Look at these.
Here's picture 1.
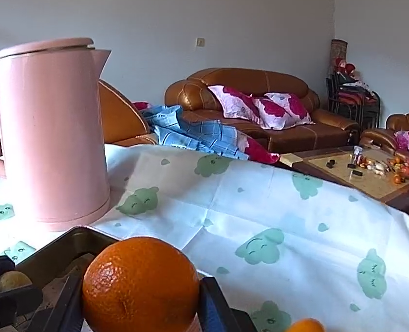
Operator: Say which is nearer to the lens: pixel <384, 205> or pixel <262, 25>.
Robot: Pixel <384, 205>, I think.
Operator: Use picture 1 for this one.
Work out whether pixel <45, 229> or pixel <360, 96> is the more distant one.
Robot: Pixel <360, 96> is the more distant one.
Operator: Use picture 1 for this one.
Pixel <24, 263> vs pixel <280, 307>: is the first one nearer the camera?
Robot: yep
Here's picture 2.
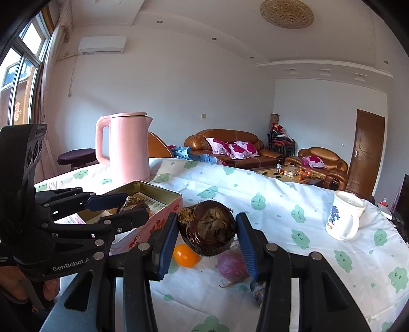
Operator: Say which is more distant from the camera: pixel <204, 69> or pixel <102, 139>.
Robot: That would be pixel <204, 69>.
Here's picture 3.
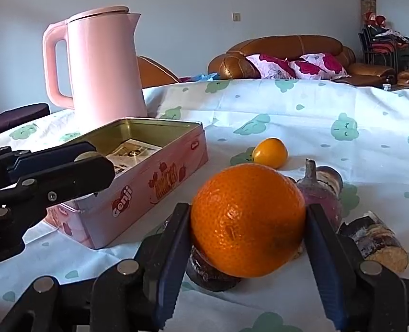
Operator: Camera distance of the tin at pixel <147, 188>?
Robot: Estimated at 28.0 cm.
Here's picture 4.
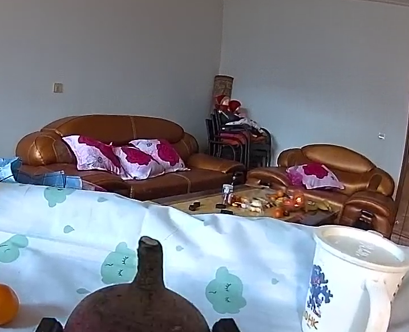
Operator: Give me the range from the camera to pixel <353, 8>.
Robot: Its depth is about 383.9 cm.
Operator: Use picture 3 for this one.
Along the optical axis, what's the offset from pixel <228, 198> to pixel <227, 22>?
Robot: That's about 272.1 cm.
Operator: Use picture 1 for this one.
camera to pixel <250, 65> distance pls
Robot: It's 328.3 cm away.
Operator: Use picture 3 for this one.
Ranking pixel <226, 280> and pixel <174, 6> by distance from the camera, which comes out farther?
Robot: It's pixel <174, 6>.
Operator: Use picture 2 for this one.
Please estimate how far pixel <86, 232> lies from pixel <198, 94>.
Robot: I'd say 314.9 cm.
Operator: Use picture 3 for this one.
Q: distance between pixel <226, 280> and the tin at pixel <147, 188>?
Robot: Somewhere around 13.5 cm.
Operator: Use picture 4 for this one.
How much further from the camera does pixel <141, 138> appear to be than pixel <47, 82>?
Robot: 58.6 cm more distance.
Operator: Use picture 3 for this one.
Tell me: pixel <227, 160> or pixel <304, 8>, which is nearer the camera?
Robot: The closer one is pixel <227, 160>.
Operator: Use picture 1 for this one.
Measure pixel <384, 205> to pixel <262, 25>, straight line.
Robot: About 339.0 cm apart.
